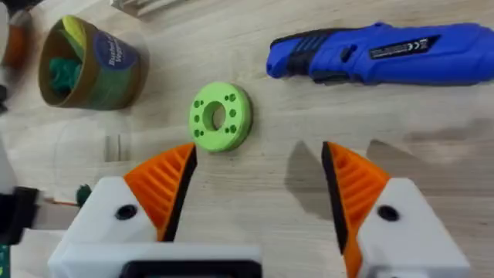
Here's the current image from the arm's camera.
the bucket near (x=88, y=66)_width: 16 centimeters
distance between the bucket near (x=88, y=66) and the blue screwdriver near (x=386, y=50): 37 centimeters
